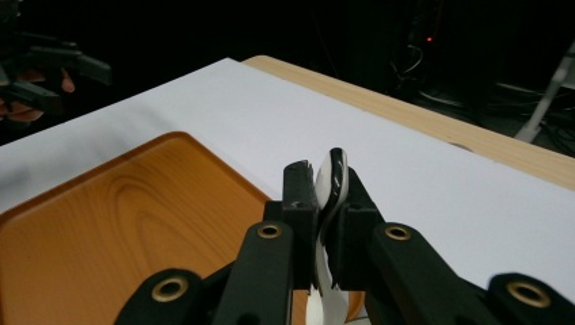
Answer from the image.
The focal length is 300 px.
> How far do you reckon the spot at pixel 145,294 is from the spot at pixel 126,260?
a) 0.304 meters
b) 0.159 meters
c) 0.083 meters
a)
> How far do you reckon the spot at pixel 157,244 is from the white ceramic spoon at 335,168?
a) 0.210 meters
b) 0.149 meters
c) 0.296 meters
c)
> How far do you reckon the spot at pixel 31,150 is from the spot at pixel 381,39?
a) 1.410 meters
b) 0.299 meters
c) 0.649 meters
a)
> How far do you reckon the spot at pixel 467,278 is from the spot at pixel 204,218?
a) 0.157 meters
b) 0.270 meters
b)
> In this picture, how far from the camera is the white ceramic spoon at 335,168?
a) 0.080 meters
b) 0.156 meters
c) 0.041 meters
d) 0.021 meters
a)
